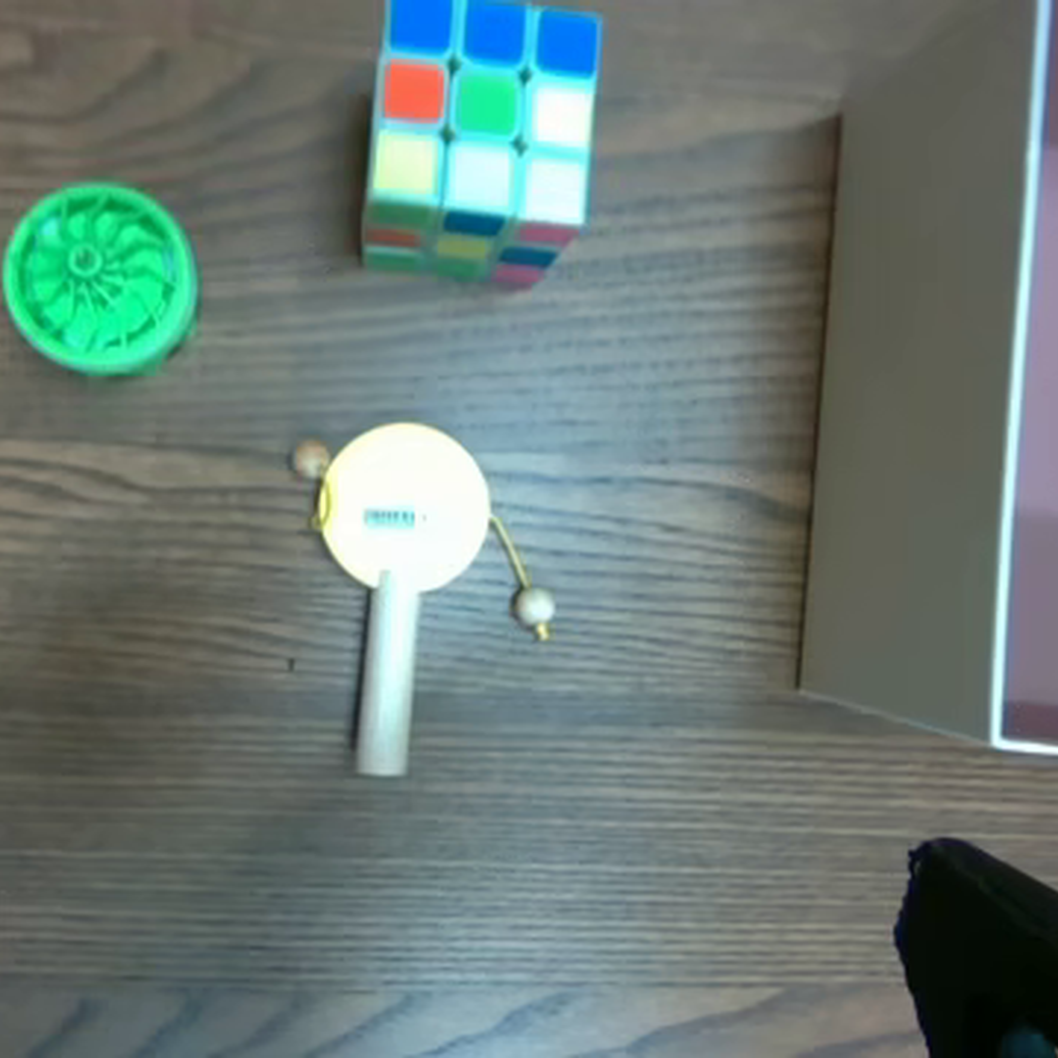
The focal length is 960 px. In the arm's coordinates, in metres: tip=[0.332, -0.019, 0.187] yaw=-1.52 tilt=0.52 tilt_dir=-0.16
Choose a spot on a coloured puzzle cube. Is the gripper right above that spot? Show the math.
Coloured puzzle cube: pixel (486, 60)
Going straight down, the gripper lands at: (362, 680)
Offset right in the picture ≈ 0.027 m
Offset up in the picture ≈ 0.161 m
Picture right, in the arm's axes = (cos(yaw), sin(yaw)) = (cos(-1.52), sin(-1.52)) = (0.051, -0.999)
Picture up, in the arm's axes = (-sin(yaw), cos(yaw)) = (0.999, 0.051)
Move = offset right × picture right + offset up × picture up = 0.027 × (0.051, -0.999) + 0.161 × (0.999, 0.051) = (0.162, -0.019) m
Target = tip + move = (0.332, -0.019) + (0.162, -0.019) = (0.494, -0.038) m
Length of the move = √(0.162² + (-0.019)²) = 0.163 m
Lined up (within 0.02 m)? 0.163 ≥ 0.02, so no
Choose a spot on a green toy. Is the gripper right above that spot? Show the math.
Green toy: pixel (101, 263)
Going straight down, the gripper lands at: (362, 680)
Offset right in the picture ≈ -0.073 m
Offset up in the picture ≈ 0.115 m
Picture right, in the arm's axes = (cos(yaw), sin(yaw)) = (cos(-1.52), sin(-1.52)) = (0.051, -0.999)
Picture up, in the arm's axes = (-sin(yaw), cos(yaw)) = (0.999, 0.051)
Move = offset right × picture right + offset up × picture up = -0.073 × (0.051, -0.999) + 0.115 × (0.999, 0.051) = (0.111, 0.079) m
Target = tip + move = (0.332, -0.019) + (0.111, 0.079) = (0.443, 0.060) m
Length of the move = √(0.111² + 0.079²) = 0.136 m
Lined up (within 0.02 m)? 0.136 ≥ 0.02, so no
